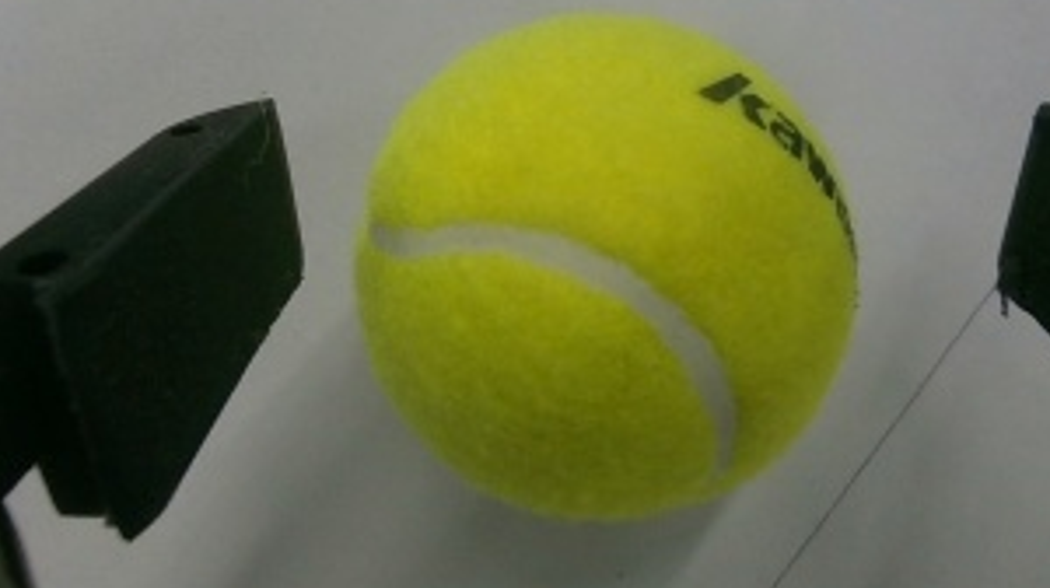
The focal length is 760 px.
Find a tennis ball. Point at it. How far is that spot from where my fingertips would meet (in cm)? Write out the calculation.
Where the fingertips would meet: pixel (635, 166), depth ≈ 10.8 cm
Tennis ball: pixel (610, 292), depth ≈ 7.3 cm
Forward = object depth - fingertip depth = 7.3 - 10.8 = -3.5 cm
Right of the fingertips ≈ -0.4 cm
Down from the fingertips ≈ 1.3 cm
Distance = √(forward² + right² + down²) = √((-3.5)² + (-0.4)² + 1.3²) = 3.8 cm
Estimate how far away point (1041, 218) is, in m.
0.087
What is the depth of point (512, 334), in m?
0.074
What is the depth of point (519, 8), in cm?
14.6
